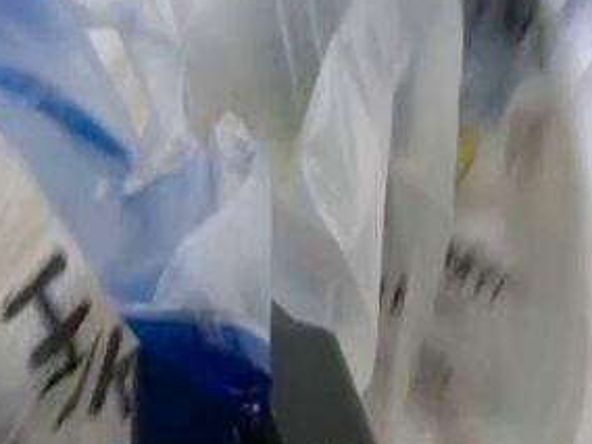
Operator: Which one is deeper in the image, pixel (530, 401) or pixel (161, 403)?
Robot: pixel (530, 401)
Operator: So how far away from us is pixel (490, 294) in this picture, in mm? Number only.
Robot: 485
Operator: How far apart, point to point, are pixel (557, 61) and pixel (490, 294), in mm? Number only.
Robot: 116
